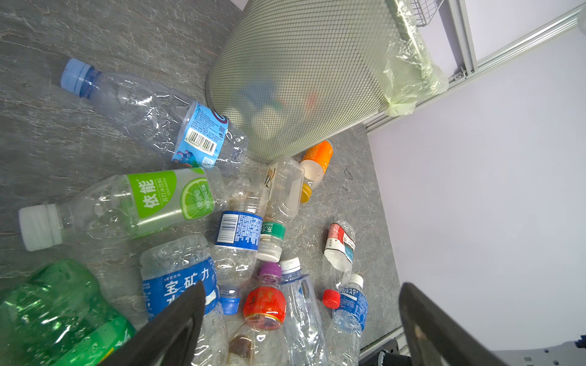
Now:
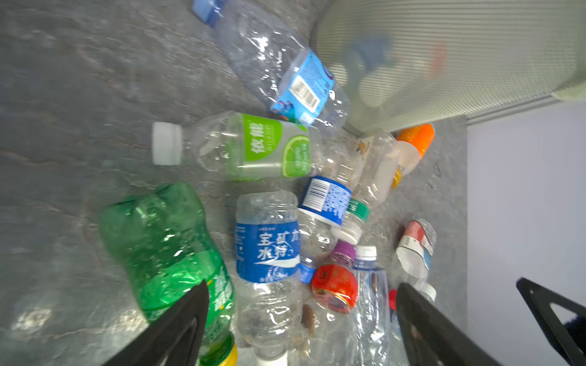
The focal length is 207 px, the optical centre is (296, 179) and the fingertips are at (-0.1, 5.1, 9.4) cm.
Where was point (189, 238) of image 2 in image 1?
[76, 314]
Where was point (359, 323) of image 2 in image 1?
[298, 332]
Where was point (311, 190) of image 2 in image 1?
[222, 225]
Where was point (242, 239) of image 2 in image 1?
[148, 295]
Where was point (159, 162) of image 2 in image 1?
[32, 248]
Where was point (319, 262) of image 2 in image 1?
[248, 288]
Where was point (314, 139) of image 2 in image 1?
[214, 178]
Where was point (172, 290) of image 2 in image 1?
out of view
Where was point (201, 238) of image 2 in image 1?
[94, 310]
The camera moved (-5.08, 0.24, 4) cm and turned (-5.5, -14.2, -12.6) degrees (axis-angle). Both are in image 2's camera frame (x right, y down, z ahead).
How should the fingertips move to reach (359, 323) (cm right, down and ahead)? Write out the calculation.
In image 1: (298, 332)
Lens distortion: small
With the camera's turn undone = (298, 332) rotated by (5.5, 14.2, 12.6) degrees = (318, 307)
Disparity in x = 318 - 359 = -41 px
Pixels from centre = 318 - 296 = 22 px
Depth = (focal length * move right - pixels from centre * move ahead) / disparity = (207 * (-5.08) - 22 * 4) / (-41) = (-1051.56 - 88) / (-41) = -1139.56 / (-41) = 27.8 cm
Right of the camera: about 8.5 cm
Down from the camera: about 18.2 cm
From the fingertips = (right, down, depth) - fingertips = (8.5, 18.2, 27.8) - (-0.1, 5.1, 9.4) = (8.6, 13.1, 18.4) cm
Between the fingers? no
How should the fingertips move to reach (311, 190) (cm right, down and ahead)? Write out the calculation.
In image 1: (222, 225)
Lens distortion: small
With the camera's turn undone = (222, 225) rotated by (5.5, 14.2, 12.6) degrees = (271, 192)
Disparity in x = 271 - 311 = -40 px
Pixels from centre = 271 - 296 = -25 px
Depth = (focal length * move right - pixels from centre * move ahead) / disparity = (207 * (-5.08) - (-25) * 4) / (-40) = (-1051.56 - (-100)) / (-40) = -951.56 / (-40) = 23.8 cm
Right of the camera = (x - centre x) * depth / focal length = (311 - 296) * 23.8 / 207 = 1.7 cm
Down from the camera = (y - centre y) * depth / focal length = (190 - 179) * 23.8 / 207 = 1.3 cm
From the fingertips = (right, down, depth) - fingertips = (1.7, 1.3, 23.8) - (-0.1, 5.1, 9.4) = (1.8, -3.8, 14.4) cm
Between the fingers? no
